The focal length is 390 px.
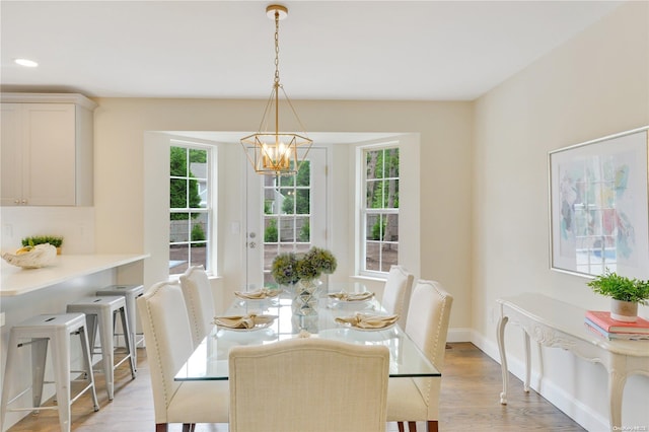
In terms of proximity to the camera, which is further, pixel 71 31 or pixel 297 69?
pixel 297 69

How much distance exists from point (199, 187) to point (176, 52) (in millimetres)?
1940

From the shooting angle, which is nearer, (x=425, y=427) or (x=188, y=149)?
(x=425, y=427)

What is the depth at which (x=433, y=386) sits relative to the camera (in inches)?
70.8

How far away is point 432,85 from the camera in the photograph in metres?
3.48

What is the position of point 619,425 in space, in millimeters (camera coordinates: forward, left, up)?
(1692, -1277, -908)

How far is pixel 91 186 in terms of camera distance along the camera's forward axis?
377 cm

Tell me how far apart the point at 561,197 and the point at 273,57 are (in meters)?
2.21

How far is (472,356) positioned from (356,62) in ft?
9.08

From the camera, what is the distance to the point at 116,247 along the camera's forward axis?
3.82 meters

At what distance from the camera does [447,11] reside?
2205 millimetres

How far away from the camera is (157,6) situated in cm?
214

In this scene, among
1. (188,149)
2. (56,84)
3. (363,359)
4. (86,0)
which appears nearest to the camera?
(363,359)

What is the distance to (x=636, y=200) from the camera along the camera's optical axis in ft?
6.53

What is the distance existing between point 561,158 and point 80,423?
11.7 feet

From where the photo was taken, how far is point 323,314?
2271 millimetres

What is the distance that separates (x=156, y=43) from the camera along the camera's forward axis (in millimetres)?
2586

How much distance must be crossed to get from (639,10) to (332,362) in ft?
7.75

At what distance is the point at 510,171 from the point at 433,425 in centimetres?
225

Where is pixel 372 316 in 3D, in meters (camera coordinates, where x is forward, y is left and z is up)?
(2.08, -0.26, -0.54)

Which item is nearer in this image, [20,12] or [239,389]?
[239,389]

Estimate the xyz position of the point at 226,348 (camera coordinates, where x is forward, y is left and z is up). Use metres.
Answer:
(1.73, 0.43, -0.59)

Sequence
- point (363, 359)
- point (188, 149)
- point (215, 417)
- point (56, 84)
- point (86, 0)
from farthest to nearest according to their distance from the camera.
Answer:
1. point (188, 149)
2. point (56, 84)
3. point (86, 0)
4. point (215, 417)
5. point (363, 359)
